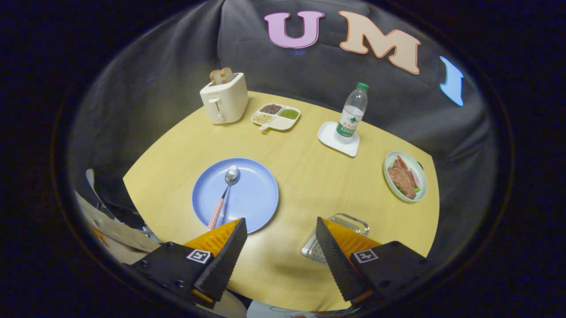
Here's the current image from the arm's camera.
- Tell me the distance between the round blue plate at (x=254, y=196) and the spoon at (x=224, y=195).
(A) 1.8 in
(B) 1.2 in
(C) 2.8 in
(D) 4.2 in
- (C)
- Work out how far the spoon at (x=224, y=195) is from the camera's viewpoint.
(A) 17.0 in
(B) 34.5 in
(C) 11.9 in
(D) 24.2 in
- (C)
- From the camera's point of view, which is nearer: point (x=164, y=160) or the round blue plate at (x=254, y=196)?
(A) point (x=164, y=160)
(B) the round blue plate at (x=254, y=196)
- (B)
